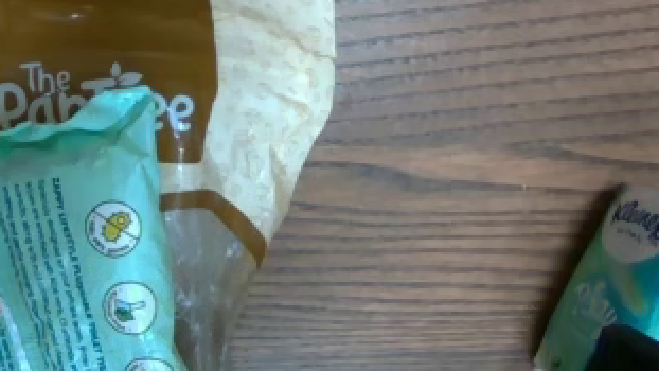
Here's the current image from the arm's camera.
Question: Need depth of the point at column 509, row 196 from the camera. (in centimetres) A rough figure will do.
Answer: Roughly 25cm from the viewpoint.

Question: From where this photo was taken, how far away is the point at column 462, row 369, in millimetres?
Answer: The depth is 259mm.

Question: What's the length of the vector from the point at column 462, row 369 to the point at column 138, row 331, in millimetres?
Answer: Best guess: 138mm.

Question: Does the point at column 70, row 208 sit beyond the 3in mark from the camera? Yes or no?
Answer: yes

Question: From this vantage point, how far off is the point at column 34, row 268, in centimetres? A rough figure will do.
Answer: It's roughly 16cm from the lens.

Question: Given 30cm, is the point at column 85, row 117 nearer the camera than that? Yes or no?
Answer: yes

